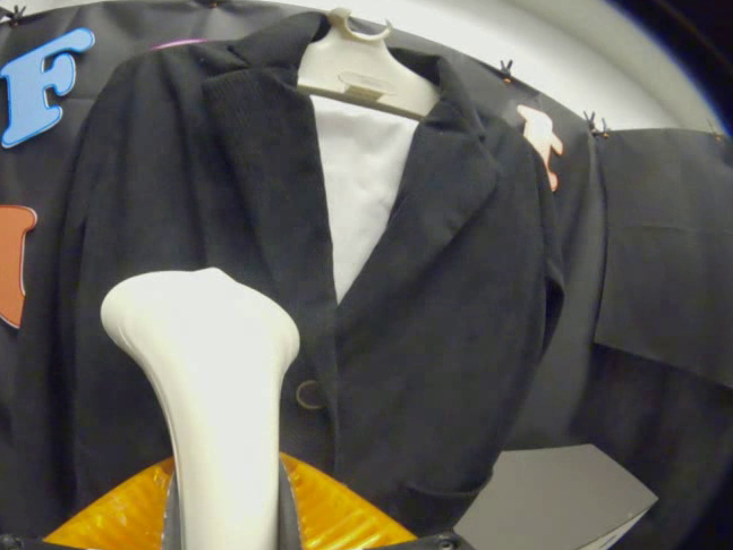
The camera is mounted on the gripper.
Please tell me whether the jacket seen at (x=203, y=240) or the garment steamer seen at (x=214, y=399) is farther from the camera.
The jacket
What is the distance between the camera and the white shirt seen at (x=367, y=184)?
0.256 m
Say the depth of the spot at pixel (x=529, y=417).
1.007 m
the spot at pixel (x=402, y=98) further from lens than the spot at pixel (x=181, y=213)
Yes
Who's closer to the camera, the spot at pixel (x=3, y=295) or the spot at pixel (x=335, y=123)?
The spot at pixel (x=335, y=123)
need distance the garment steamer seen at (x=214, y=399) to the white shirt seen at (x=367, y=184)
0.197 m
